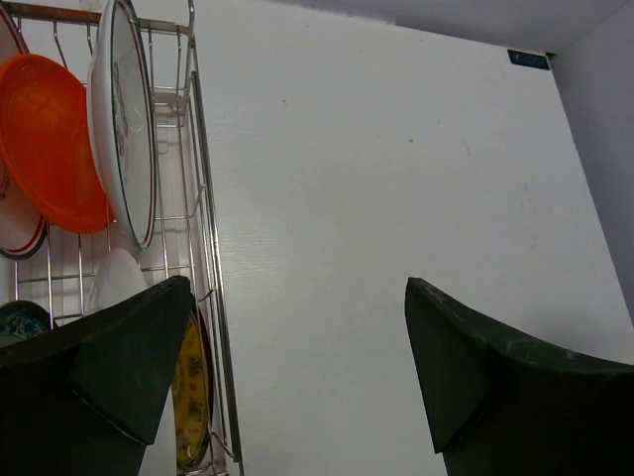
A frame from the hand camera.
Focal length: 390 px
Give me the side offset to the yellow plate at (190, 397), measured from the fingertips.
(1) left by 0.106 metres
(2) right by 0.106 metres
1
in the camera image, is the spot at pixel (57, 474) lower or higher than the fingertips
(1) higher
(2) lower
2
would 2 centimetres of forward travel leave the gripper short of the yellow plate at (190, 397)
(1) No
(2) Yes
2
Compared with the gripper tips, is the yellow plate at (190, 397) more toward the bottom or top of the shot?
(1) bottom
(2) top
1
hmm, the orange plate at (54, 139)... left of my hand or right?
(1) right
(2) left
2
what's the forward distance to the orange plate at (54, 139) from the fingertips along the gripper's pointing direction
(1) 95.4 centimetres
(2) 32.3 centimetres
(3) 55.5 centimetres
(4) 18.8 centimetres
4
